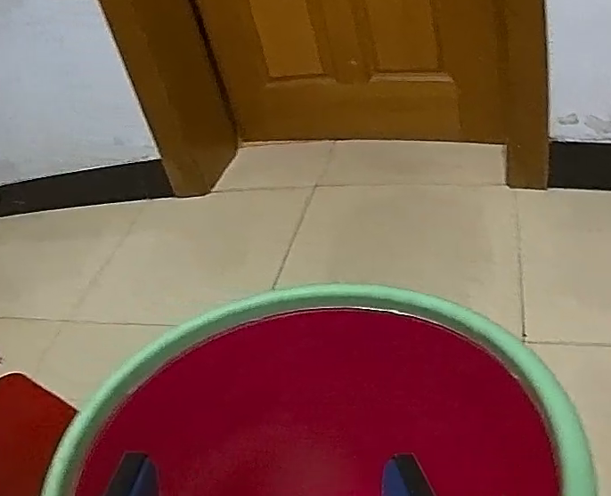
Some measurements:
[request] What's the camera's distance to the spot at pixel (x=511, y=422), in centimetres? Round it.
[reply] 23 cm
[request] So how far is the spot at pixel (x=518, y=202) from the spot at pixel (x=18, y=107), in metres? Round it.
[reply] 1.40 m
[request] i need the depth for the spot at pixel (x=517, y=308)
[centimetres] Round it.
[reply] 95 cm
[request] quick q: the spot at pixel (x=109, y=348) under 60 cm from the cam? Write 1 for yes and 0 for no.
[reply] 0
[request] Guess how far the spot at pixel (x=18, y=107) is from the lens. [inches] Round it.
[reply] 57 in
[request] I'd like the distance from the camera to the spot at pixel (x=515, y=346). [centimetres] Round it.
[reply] 22 cm
